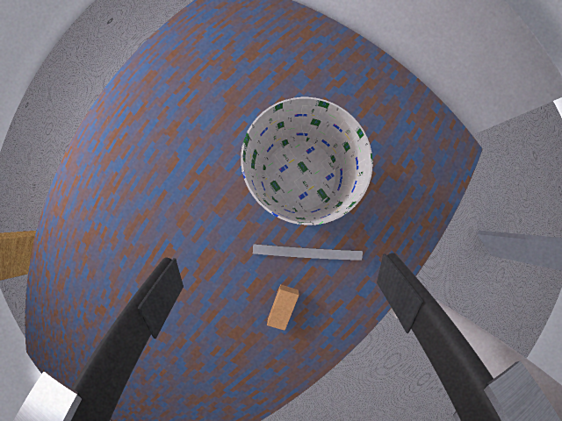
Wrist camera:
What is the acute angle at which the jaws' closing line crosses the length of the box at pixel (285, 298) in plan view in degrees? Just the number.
70

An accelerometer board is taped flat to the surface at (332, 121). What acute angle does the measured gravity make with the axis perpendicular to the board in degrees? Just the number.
87

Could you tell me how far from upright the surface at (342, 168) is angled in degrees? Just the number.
13

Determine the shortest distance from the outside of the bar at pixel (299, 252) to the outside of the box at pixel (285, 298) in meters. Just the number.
0.057

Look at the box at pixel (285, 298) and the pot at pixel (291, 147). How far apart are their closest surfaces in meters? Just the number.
0.133

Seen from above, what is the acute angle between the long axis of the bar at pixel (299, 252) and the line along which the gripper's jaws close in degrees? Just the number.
5

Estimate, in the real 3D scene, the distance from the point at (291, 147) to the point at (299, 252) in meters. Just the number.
0.194

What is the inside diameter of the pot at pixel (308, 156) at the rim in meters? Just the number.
0.164

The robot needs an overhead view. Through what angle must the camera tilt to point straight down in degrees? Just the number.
1

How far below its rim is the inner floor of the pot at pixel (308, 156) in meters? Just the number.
0.133

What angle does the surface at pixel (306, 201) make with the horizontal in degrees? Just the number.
0

